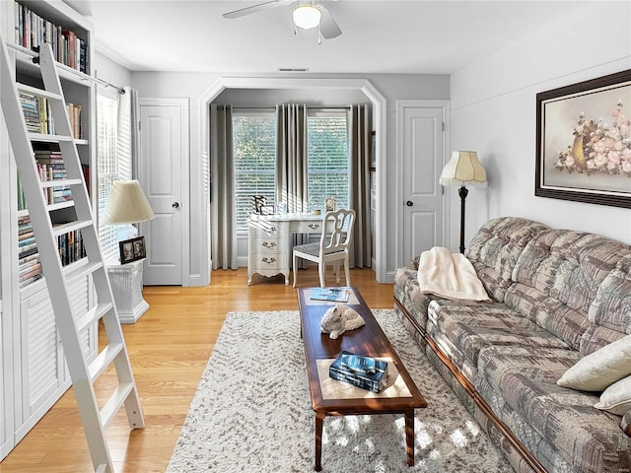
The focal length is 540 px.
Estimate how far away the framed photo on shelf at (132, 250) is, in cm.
493.8
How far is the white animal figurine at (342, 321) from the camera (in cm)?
324.0
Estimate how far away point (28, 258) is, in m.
2.85
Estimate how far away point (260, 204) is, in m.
6.77
